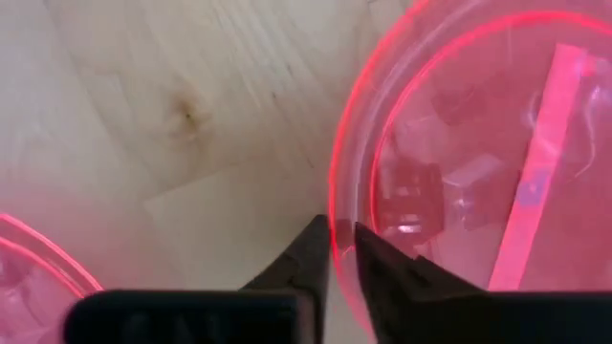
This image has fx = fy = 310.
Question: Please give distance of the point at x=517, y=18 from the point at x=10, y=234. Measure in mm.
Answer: 170 millimetres.

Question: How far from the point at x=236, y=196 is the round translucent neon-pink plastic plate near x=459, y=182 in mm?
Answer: 73 millimetres.

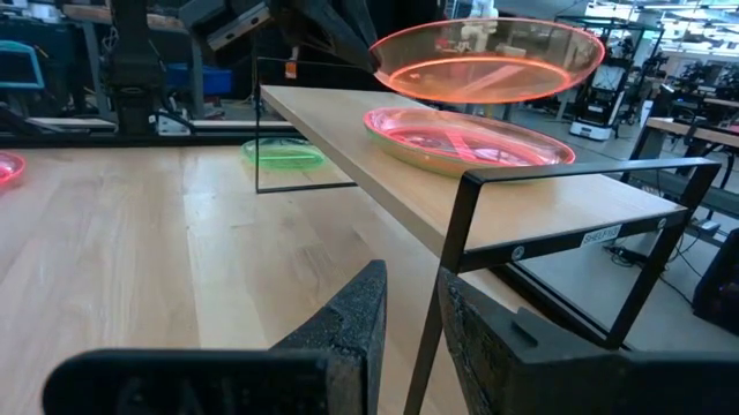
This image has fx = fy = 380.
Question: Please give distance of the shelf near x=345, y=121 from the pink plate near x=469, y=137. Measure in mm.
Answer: 111 millimetres.

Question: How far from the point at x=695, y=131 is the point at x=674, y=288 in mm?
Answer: 816 millimetres.

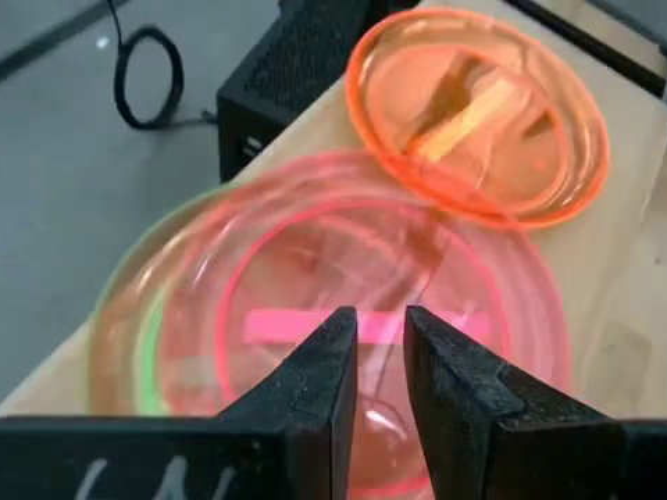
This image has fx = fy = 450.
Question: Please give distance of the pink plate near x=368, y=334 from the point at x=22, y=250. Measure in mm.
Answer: 1245 millimetres.

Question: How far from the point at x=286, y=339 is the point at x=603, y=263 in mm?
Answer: 174 millimetres.

